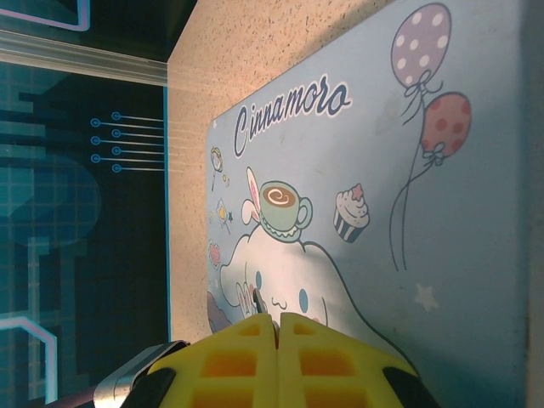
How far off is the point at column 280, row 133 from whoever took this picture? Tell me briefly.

Maybe 4.7 inches.

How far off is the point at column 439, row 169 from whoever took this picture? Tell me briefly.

Maybe 2.7 inches.

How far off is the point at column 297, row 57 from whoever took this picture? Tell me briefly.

Maybe 10.0 inches.

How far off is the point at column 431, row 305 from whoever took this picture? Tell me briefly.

Maybe 2.8 inches.

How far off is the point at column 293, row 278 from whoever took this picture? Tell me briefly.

Maybe 4.6 inches.

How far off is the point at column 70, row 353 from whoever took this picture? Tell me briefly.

Maybe 25.1 inches.

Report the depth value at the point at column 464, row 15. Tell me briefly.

Estimated at 2.5 inches.

